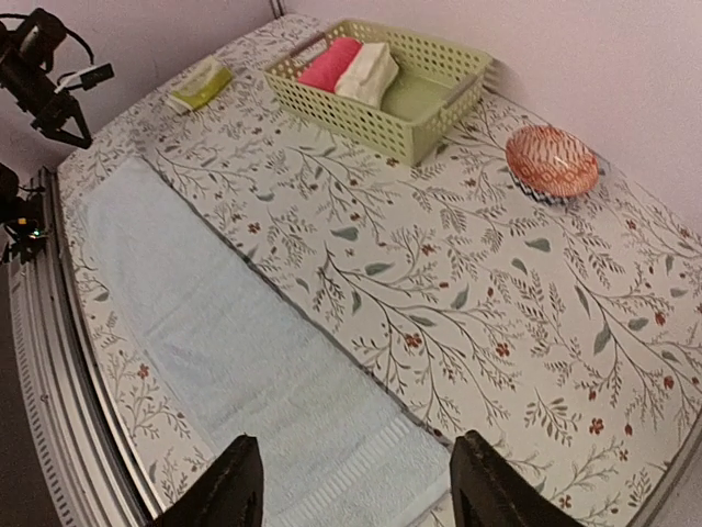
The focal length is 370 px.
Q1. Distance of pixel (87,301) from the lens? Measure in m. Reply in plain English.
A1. Pixel (87,301) sits 0.453 m from the camera.

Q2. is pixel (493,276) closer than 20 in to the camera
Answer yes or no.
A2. yes

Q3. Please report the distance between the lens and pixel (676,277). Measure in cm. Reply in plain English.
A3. The z-distance from the camera to pixel (676,277) is 33.8 cm.

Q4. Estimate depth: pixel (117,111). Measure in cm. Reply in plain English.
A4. Pixel (117,111) has a depth from the camera of 75.1 cm.

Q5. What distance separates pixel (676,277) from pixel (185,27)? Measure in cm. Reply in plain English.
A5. Measured in 3D, the distance from pixel (676,277) to pixel (185,27) is 106.7 cm.

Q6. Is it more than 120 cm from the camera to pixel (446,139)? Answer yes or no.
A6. no

